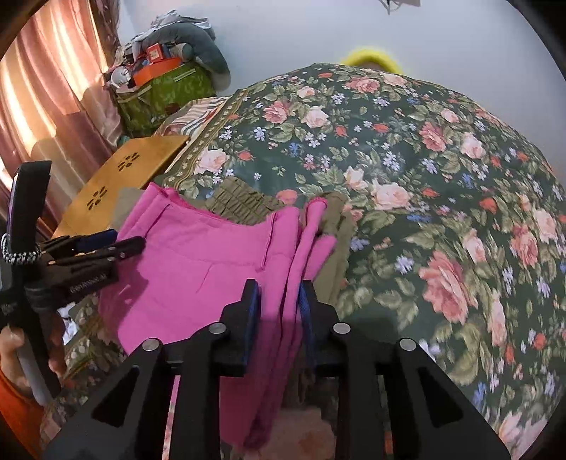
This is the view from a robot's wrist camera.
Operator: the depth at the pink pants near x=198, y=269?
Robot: approximately 0.162 m
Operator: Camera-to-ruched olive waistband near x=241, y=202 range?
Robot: approximately 0.239 m
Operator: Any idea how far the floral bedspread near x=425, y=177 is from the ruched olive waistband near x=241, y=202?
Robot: approximately 0.242 m
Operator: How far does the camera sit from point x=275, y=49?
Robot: approximately 0.875 m
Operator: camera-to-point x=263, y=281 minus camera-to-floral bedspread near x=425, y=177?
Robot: approximately -0.117 m
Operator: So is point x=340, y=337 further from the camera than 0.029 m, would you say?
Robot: yes
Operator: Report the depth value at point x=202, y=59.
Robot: approximately 0.936 m
